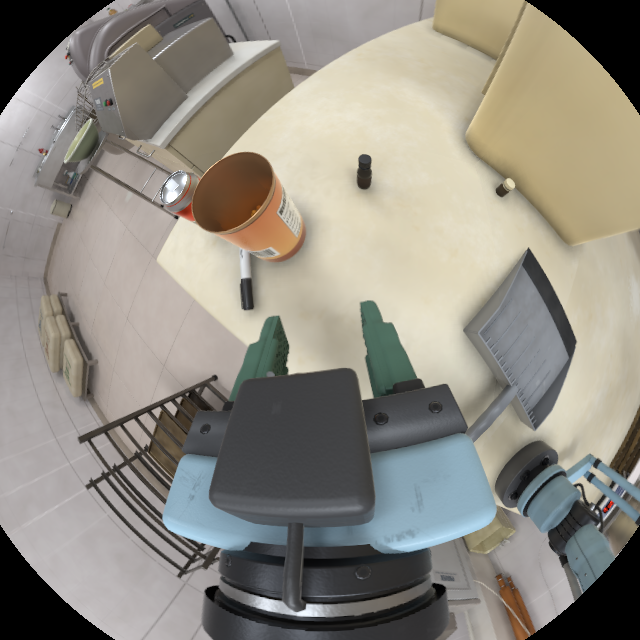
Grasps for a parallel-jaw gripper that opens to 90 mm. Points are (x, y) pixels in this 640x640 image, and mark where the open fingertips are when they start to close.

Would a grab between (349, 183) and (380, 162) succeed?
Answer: Yes

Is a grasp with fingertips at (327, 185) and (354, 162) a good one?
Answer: No

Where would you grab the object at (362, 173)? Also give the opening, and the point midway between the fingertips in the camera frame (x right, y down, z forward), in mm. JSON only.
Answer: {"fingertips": [[349, 171], [379, 173]], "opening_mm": 43, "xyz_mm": [64, -211, 276]}

